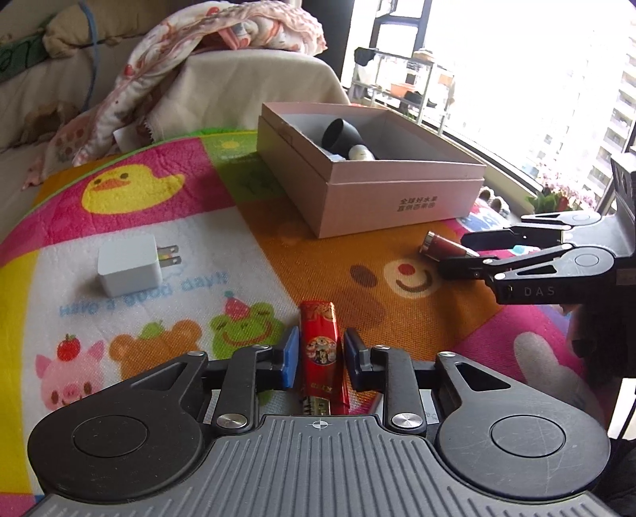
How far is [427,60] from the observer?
1.626 meters

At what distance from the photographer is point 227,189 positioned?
27.9 cm

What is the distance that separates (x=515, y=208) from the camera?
64.11 inches

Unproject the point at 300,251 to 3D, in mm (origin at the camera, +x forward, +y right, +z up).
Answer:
(224, -14, 8)

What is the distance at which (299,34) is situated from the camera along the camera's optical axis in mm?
446

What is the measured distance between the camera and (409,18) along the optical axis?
6.331ft

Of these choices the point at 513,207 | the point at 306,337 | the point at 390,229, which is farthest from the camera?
the point at 513,207

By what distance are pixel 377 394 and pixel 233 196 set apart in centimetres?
21.5

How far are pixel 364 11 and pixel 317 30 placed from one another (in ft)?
9.944

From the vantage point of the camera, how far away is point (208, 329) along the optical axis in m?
0.161

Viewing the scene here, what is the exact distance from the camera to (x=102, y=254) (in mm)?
158

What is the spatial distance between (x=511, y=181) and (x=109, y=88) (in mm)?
2195

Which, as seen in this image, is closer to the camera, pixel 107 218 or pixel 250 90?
pixel 107 218

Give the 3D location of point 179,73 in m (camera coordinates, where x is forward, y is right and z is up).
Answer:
(0.332, -0.200, 0.272)

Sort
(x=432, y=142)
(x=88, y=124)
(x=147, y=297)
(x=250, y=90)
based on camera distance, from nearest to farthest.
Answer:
(x=147, y=297) < (x=432, y=142) < (x=250, y=90) < (x=88, y=124)

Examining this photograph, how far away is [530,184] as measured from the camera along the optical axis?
5.014 feet

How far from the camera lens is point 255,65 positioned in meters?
0.379

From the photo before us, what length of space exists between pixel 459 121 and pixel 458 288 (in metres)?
2.469

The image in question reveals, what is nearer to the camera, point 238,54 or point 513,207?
point 238,54

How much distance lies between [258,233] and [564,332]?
0.283 meters

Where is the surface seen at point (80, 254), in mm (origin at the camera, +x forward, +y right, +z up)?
(178, -186, 6)

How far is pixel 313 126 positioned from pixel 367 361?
0.339 meters

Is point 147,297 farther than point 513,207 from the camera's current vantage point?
No
